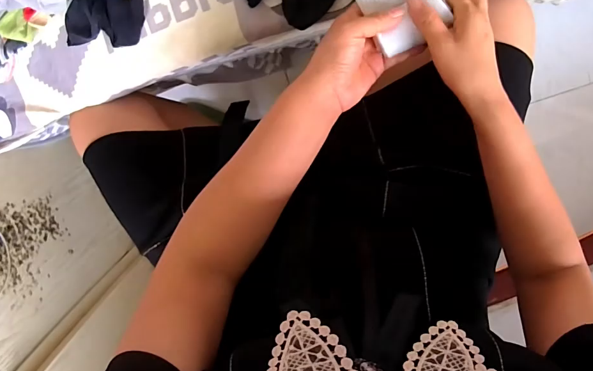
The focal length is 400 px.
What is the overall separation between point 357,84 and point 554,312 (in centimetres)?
28.4

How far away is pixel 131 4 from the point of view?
418mm

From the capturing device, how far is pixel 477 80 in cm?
31.4

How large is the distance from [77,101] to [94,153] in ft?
0.27

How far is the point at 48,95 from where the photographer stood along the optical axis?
0.49m

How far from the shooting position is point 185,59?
48.1 cm

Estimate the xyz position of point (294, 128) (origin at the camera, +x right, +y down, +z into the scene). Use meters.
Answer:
(-0.001, -0.051, 0.355)

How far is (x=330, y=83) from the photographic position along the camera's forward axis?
35.0 centimetres

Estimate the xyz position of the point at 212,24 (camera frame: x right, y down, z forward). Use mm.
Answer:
(-107, -194, 448)

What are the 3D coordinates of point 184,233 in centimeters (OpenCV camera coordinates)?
(-10.1, 4.5, 34.3)

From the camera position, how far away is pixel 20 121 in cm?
51.9

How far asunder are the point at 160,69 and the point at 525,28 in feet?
1.61

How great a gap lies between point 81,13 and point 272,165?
336 mm

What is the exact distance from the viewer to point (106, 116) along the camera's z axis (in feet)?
1.72

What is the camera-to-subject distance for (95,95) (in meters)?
0.51

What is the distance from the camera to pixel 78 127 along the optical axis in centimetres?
53.3
